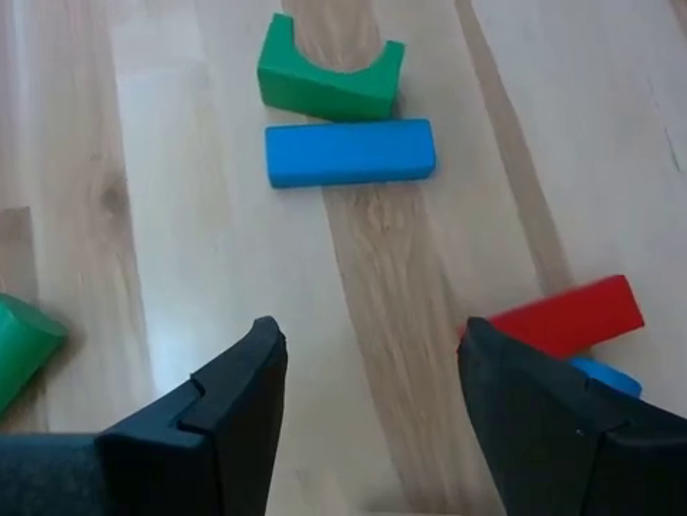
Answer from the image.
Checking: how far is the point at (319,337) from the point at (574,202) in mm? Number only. 139
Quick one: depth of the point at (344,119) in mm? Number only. 220
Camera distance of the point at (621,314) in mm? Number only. 202
